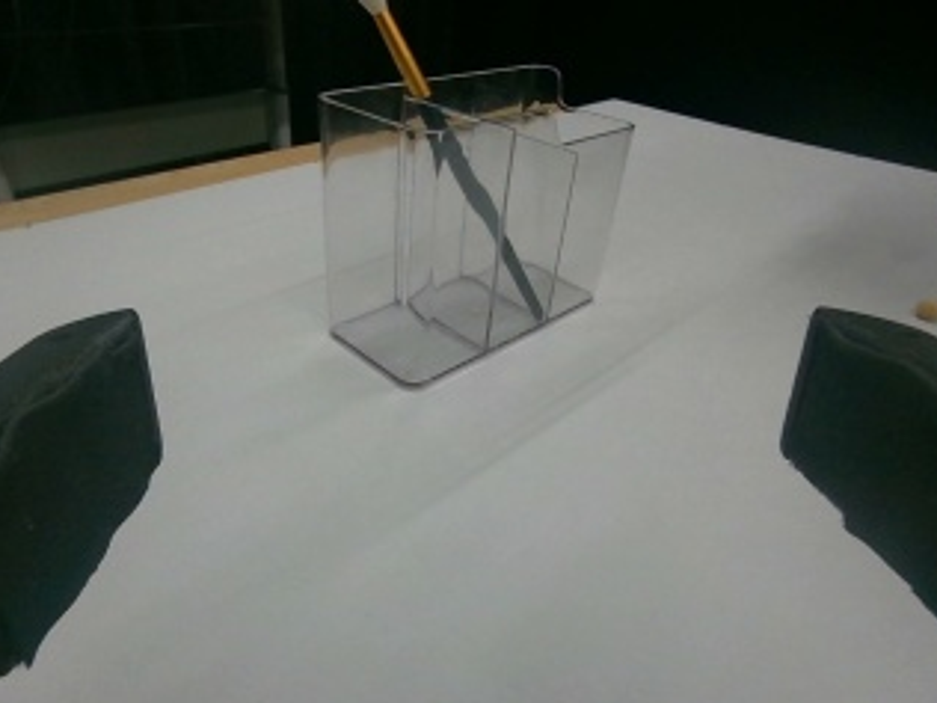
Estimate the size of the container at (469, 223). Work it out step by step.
Physical size ≈ 12.4 cm
Edges: (473, 71), (486, 353)
Apparent size = √((486 − 473)² + (353 − 71)²) = 282 px
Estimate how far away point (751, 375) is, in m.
0.280
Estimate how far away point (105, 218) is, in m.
0.383
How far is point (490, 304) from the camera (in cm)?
25.9
